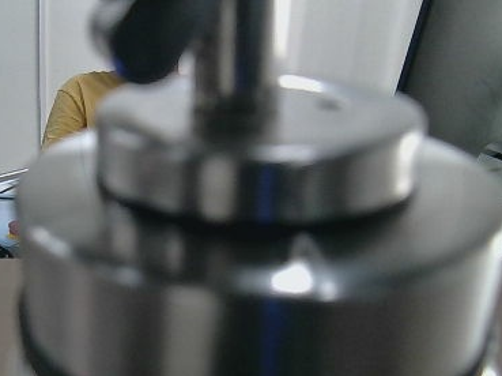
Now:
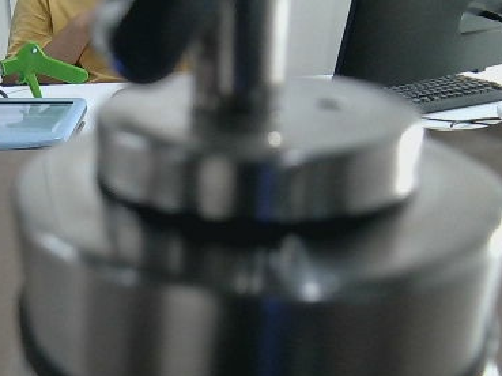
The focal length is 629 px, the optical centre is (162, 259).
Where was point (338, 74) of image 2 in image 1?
hidden
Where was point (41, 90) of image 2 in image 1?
hidden
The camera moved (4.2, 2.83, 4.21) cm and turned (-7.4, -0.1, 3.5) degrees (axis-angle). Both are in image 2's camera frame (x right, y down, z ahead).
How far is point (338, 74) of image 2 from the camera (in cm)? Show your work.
In image 1: hidden, so can't triangulate
Depth ≈ 69.2 cm
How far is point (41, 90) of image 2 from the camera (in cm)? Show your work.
In image 1: hidden, so can't triangulate
Depth ≈ 113.7 cm
